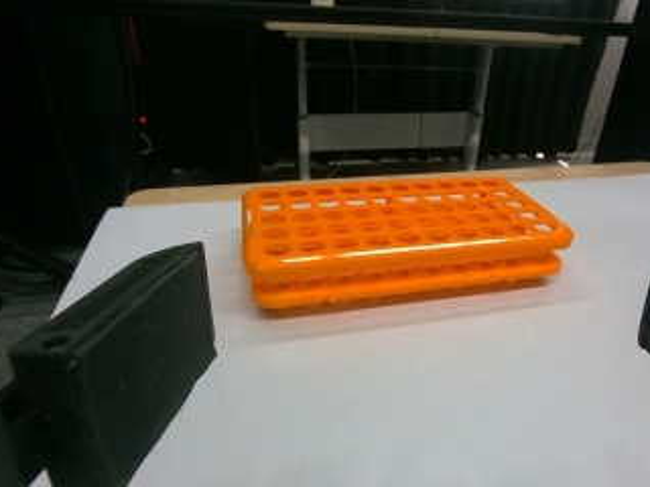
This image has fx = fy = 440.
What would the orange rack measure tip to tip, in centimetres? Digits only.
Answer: 24.5
